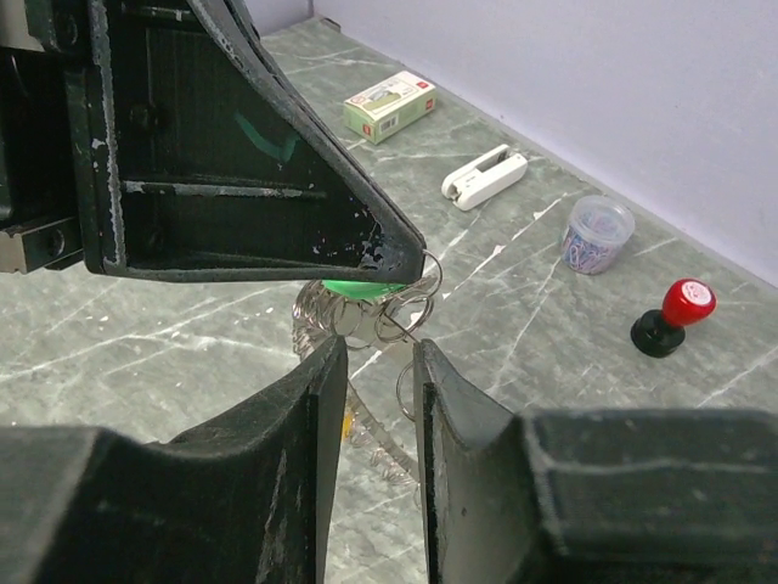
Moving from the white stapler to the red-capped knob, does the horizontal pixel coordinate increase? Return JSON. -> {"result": "yes"}
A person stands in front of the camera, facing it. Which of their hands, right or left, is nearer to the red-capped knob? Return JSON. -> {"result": "left"}
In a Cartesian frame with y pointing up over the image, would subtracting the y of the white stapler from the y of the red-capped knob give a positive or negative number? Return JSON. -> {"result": "negative"}
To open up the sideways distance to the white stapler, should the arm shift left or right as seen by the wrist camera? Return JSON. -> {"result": "left"}
